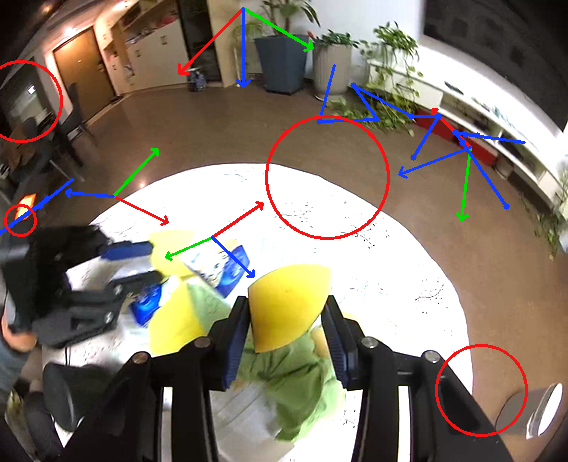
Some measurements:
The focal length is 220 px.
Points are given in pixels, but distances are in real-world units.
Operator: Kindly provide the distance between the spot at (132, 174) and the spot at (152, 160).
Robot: Straight line: 6.7 inches.
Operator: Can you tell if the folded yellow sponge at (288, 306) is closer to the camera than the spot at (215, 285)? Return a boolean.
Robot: True
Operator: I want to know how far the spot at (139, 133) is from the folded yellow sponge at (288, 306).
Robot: ~86.2 inches
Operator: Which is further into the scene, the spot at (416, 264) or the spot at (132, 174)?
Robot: The spot at (132, 174).
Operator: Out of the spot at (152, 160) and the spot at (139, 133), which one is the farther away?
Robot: That would be the spot at (139, 133).
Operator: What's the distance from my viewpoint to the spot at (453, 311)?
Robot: The spot at (453, 311) sits about 7.6 inches away.
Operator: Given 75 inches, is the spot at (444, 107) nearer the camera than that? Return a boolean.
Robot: True
